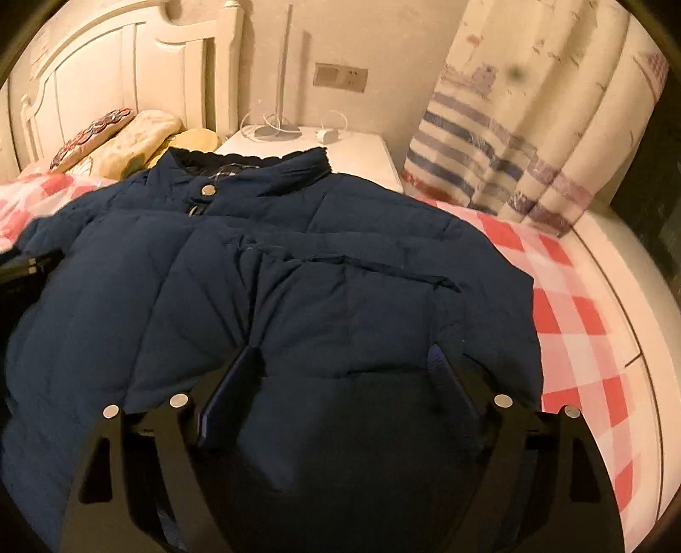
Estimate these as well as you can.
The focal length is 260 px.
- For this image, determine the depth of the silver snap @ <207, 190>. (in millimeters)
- It's about 198 mm away.
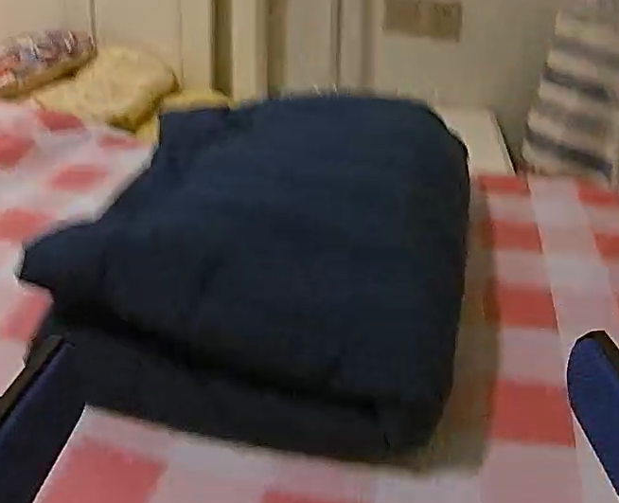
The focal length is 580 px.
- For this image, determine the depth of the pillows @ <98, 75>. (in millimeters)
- It's about 1150 mm away.
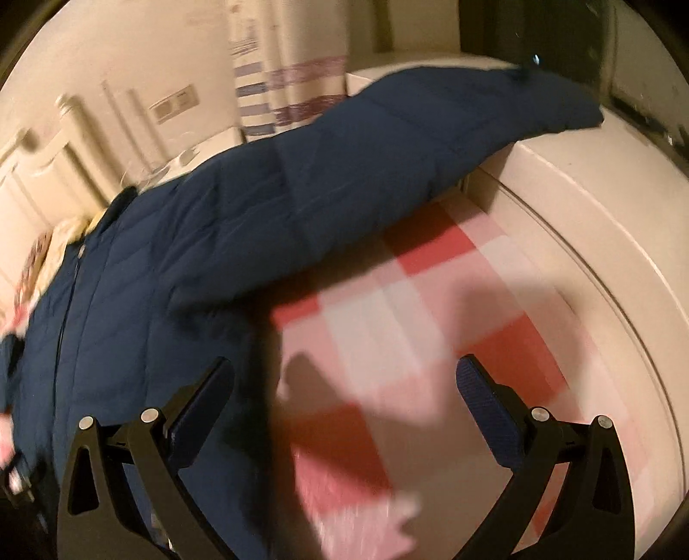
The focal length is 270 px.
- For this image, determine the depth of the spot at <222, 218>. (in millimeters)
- It's about 166 mm away.
